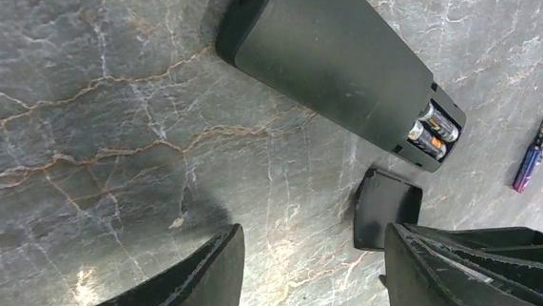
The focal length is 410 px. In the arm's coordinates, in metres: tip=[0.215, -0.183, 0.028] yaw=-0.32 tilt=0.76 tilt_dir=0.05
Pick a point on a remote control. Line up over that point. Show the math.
Remote control: pixel (327, 55)
Going straight down, the gripper lands at: (277, 204)
Gap right in the image ~ 0.011 m
Gap up in the image ~ 0.061 m
Image right, in the arm's axes = (cos(yaw), sin(yaw)) = (cos(-0.32), sin(-0.32)) = (0.949, -0.315)
Image up, in the arm's axes = (-sin(yaw), cos(yaw)) = (0.315, 0.949)
Move = gap right * image right + gap up * image up = 0.011 * (0.949, -0.315) + 0.061 * (0.315, 0.949) = (0.030, 0.054) m
Target = tip + move = (0.215, -0.183) + (0.030, 0.054) = (0.245, -0.129) m
Length of the move = sqrt(0.030**2 + 0.054**2) = 0.062 m
Lined up already (within 0.02 m)? 0.062 >= 0.02, so no
